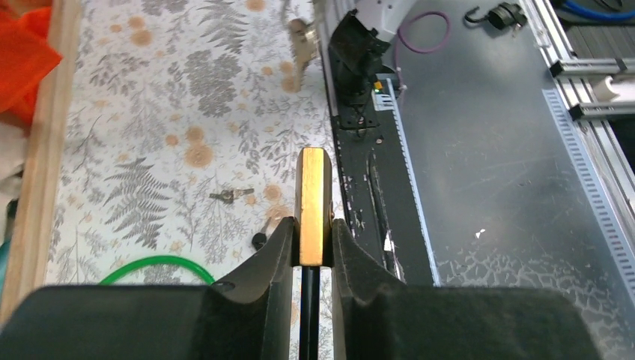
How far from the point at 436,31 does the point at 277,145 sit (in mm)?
452

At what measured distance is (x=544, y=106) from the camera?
67.2 cm

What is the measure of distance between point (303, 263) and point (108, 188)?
1.686 feet

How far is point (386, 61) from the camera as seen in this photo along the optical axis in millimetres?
663

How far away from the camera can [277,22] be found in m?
0.667

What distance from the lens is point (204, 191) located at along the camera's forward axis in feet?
1.715

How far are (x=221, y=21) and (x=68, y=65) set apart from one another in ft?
0.937

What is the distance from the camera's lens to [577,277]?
0.545 metres

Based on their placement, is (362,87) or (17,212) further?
(362,87)

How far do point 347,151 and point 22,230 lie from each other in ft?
1.598

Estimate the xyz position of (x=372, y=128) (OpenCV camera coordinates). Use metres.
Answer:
(0.099, -0.101, 0.597)

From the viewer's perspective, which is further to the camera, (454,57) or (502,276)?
(454,57)

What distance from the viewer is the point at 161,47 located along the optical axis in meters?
0.612

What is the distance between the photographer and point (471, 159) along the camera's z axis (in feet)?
1.976

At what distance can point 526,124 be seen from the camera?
0.649 metres

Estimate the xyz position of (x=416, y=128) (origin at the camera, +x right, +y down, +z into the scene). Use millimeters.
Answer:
(186, -104, 613)

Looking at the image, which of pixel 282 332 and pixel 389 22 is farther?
pixel 389 22
